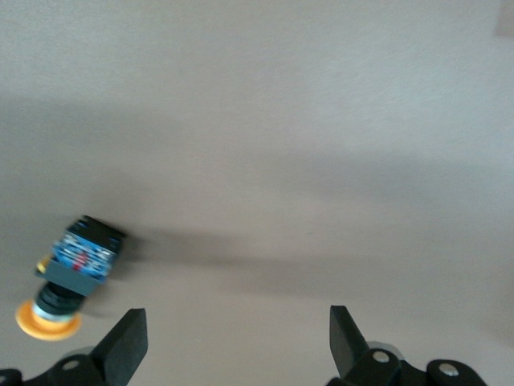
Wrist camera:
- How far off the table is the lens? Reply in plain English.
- The camera is at 0.221 meters.
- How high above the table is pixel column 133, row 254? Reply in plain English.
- Its height is 0.000 meters.
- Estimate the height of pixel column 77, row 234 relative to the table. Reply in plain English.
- It's 0.020 meters up.
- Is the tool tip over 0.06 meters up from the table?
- yep
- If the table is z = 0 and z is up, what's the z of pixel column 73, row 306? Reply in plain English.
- It's 0.021 meters up.
